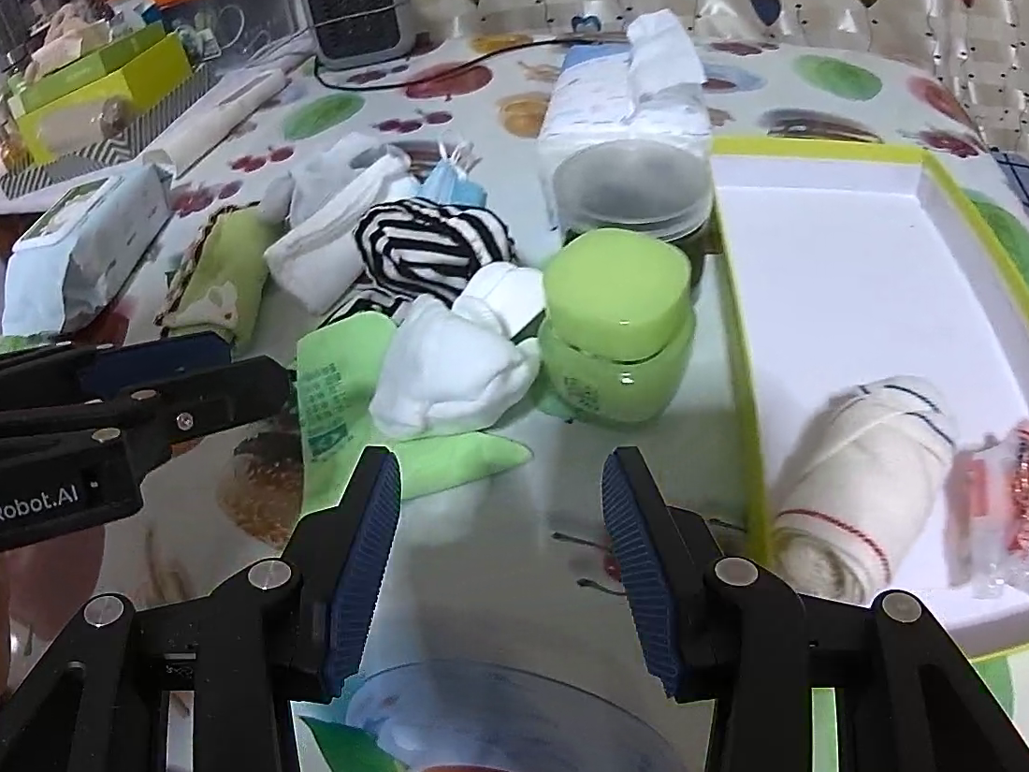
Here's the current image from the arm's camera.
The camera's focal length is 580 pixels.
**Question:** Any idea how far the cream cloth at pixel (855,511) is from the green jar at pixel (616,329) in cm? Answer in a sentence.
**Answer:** Measured in 3D, the distance from the cream cloth at pixel (855,511) to the green jar at pixel (616,329) is 9.2 cm.

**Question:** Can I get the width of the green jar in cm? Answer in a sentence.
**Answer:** The green jar has a width of 5.4 cm.

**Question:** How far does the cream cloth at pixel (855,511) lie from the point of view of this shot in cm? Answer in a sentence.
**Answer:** The picture puts the cream cloth at pixel (855,511) at a depth of 12.8 cm.

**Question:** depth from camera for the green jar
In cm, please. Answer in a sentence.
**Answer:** In camera coordinates, the green jar has a depth of 17.9 cm.

